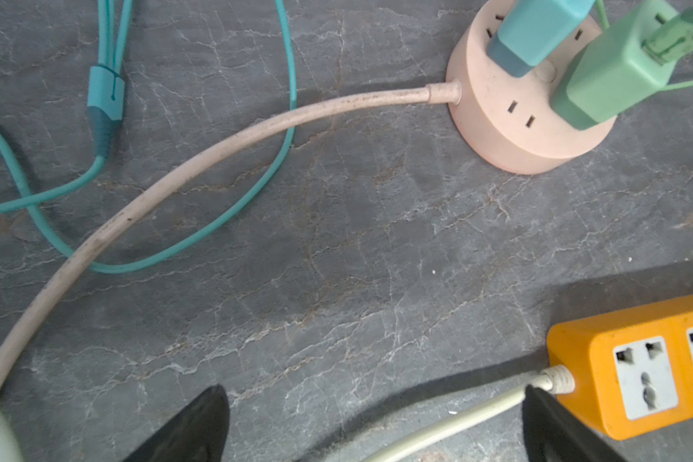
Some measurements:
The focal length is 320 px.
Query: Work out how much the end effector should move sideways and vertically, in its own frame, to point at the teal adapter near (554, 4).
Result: right 79 millimeters, up 104 millimeters
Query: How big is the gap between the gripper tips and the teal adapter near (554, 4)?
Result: roughly 163 millimeters
